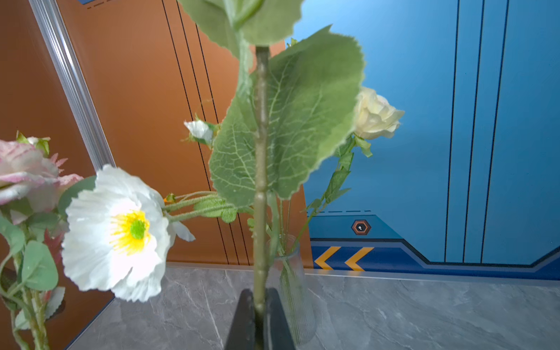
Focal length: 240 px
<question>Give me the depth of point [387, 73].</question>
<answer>20.1 in</answer>
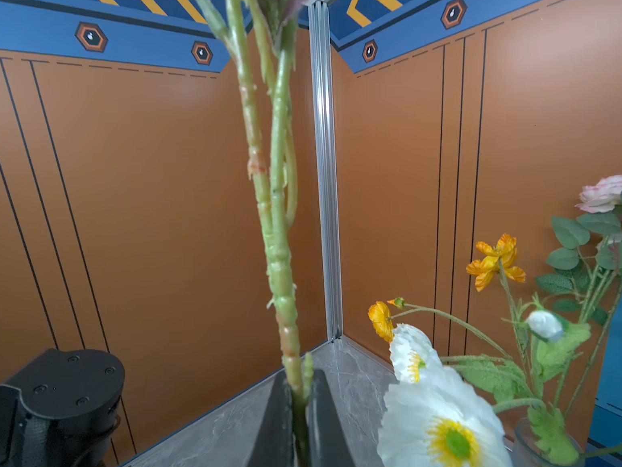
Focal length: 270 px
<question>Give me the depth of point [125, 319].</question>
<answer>22.6 in</answer>
